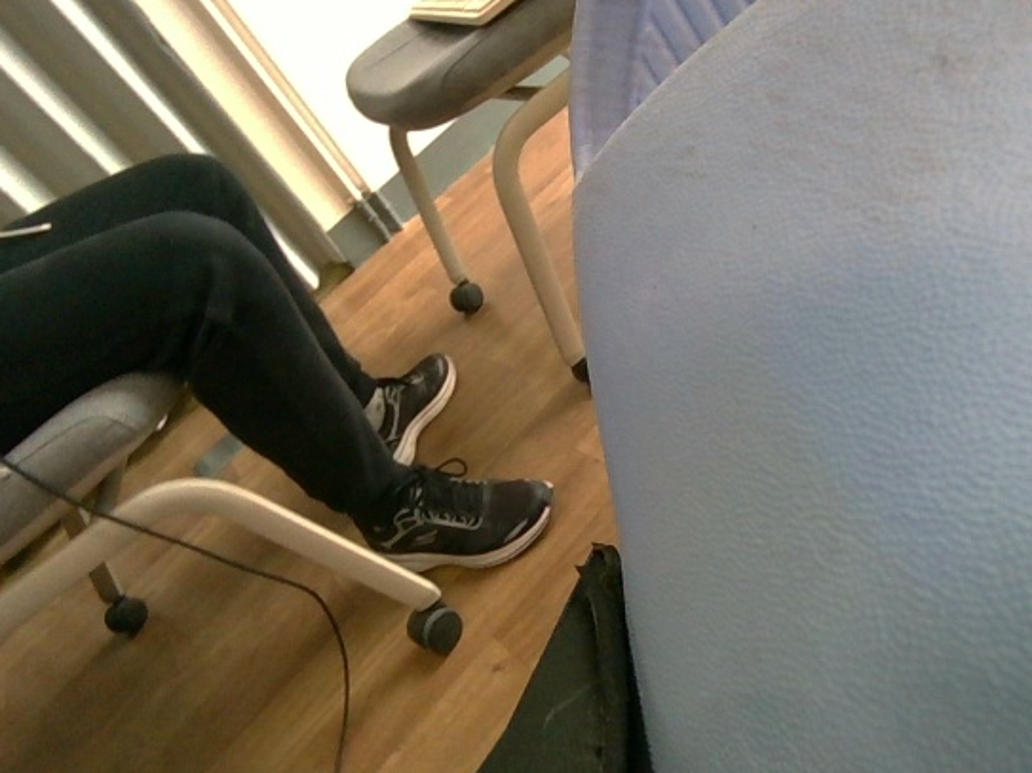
Would a sticker reading 'bigger of the pair' be misplaced if it went on the grey sneaker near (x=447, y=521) rather than the castor wheel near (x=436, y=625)?
no
Should a claim that the grey sneaker takes up more space than the castor wheel be corrected?
no
